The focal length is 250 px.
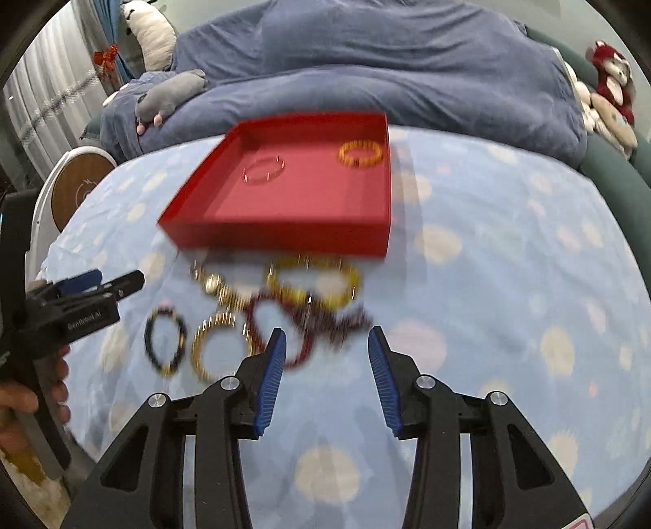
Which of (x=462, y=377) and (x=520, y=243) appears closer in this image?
(x=462, y=377)

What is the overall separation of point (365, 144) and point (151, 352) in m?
0.385

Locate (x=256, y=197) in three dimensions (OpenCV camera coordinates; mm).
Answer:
(-89, -97, 301)

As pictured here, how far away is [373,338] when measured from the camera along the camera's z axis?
0.112 meters

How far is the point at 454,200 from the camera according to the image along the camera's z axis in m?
0.263

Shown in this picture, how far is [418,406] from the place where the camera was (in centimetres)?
6.9

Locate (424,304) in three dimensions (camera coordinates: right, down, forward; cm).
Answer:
(8.1, 2.5, 19.7)

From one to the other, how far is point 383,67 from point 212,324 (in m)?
1.177

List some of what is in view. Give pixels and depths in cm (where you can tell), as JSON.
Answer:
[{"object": "dark red bracelet", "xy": [285, 326]}, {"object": "red tray", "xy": [285, 204], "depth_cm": 28.6}]

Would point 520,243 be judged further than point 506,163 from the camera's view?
No

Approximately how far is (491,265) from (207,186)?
35.5cm

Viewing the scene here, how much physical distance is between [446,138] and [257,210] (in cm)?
33.3

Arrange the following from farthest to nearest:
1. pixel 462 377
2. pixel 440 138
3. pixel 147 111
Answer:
pixel 147 111 > pixel 440 138 > pixel 462 377

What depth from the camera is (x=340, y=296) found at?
209mm

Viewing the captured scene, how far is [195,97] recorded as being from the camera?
91.3 cm

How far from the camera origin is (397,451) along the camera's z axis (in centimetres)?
13.7

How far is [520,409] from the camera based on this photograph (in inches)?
5.22

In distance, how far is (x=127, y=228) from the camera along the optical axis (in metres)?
0.315
